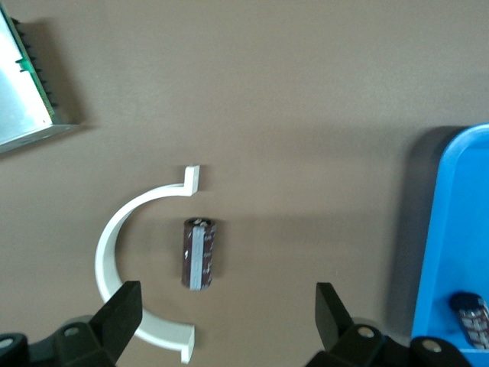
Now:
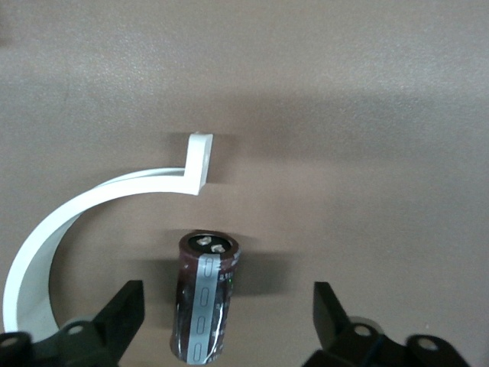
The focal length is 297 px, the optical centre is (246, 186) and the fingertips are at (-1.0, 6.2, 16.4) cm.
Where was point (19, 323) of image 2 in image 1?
[103, 263]
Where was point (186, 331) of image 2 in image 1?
[188, 270]
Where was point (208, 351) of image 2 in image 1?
[202, 281]
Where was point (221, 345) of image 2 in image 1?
[209, 279]
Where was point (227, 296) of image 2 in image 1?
[210, 249]
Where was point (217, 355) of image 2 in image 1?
[207, 285]
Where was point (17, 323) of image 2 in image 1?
[102, 263]
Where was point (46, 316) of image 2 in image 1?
[112, 263]
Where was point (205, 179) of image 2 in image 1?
[196, 188]
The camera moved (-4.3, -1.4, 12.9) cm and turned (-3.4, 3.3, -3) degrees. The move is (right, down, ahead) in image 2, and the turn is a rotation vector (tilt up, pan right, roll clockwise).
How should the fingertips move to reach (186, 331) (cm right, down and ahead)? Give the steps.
Same point in image 1: (188, 270)
Lens distortion: small
With the camera's turn undone = (188, 270) rotated by (3.4, -3.3, 3) degrees = (167, 249)
Disparity in y = 249 - 331 = -82 px
Pixels from centre = 249 - 186 = 63 px
Depth = (focal length * move down - pixels from centre * move ahead) / disparity = (297 * (-1.4) - 63 * 12.9) / (-82) = (-415.8 - 812.7) / (-82) = -1228.5 / (-82) = 15.0 cm
Right of the camera = (x - centre x) * depth / focal length = (186 - 246) * 15.0 / 297 = -3.0 cm
Down from the camera = (y - centre y) * depth / focal length = (331 - 186) * 15.0 / 297 = 7.3 cm
Offset = (right, down, depth) - fingertips = (-3.0, 7.3, 15.0) - (-1.0, 6.2, 16.4) = (-2.0, 1.1, -1.4) cm
Would closing now pinch that exact spot? maybe
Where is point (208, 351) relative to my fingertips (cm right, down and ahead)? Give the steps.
Same point in image 1: (202, 281)
Lens distortion: small
With the camera's turn undone = (202, 281) rotated by (3.4, -3.3, 3) degrees = (181, 260)
Disparity in y = 260 - 351 = -91 px
Pixels from centre = 260 - 186 = 74 px
Depth = (focal length * move down - pixels from centre * move ahead) / disparity = (297 * (-1.4) - 74 * 12.9) / (-91) = (-415.8 - 954.6) / (-91) = -1370.4 / (-91) = 15.1 cm
Right of the camera = (x - centre x) * depth / focal length = (208 - 246) * 15.1 / 297 = -1.9 cm
Down from the camera = (y - centre y) * depth / focal length = (351 - 186) * 15.1 / 297 = 8.4 cm
Offset = (right, down, depth) - fingertips = (-1.9, 8.4, 15.1) - (-1.0, 6.2, 16.4) = (-0.9, 2.2, -1.3) cm
Would closing now pinch that exact spot? no
